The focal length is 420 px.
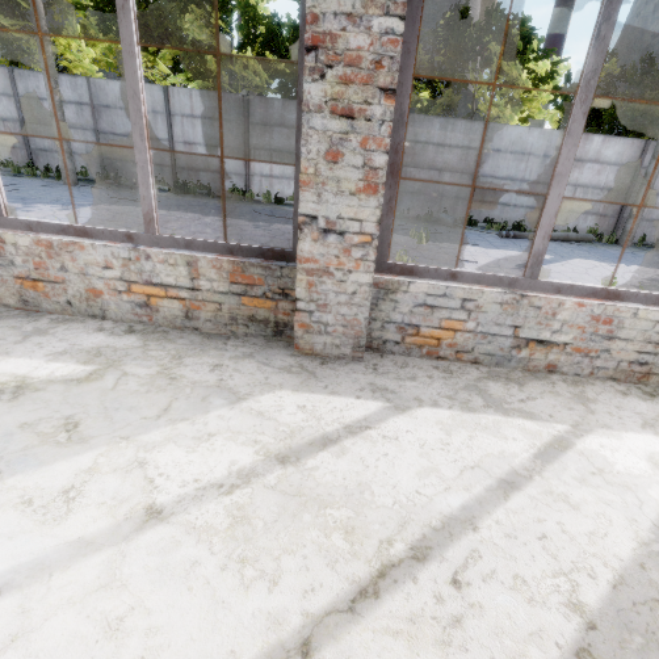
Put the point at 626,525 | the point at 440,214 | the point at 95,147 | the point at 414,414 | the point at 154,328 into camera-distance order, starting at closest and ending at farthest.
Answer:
1. the point at 626,525
2. the point at 414,414
3. the point at 154,328
4. the point at 440,214
5. the point at 95,147

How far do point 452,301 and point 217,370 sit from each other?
1.97 m

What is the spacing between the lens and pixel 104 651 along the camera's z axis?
1527 millimetres

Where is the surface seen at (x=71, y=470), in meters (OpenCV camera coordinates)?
(-1.35, 0.75, 2.30)

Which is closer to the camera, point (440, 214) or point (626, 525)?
point (626, 525)

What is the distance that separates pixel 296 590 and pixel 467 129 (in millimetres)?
17337

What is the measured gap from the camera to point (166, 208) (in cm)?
1466

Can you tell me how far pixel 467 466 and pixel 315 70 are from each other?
2.66 meters

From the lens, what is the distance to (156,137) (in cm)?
1743

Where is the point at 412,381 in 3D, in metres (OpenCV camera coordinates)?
(0.68, 0.42, 3.33)

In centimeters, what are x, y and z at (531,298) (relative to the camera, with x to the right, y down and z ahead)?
(166, -25, 334)

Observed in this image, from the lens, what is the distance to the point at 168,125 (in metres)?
17.1

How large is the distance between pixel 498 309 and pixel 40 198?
15.6m

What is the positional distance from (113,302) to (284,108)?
14974 mm

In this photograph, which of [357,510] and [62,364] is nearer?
[357,510]

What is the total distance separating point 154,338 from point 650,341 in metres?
4.21

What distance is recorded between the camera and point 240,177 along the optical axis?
58.0 feet

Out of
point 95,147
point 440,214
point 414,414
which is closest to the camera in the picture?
point 414,414

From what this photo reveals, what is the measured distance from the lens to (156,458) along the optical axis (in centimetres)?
241

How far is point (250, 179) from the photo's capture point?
696 inches

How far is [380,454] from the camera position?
2532 millimetres

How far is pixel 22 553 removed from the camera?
1.86 metres

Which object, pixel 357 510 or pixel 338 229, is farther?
pixel 338 229
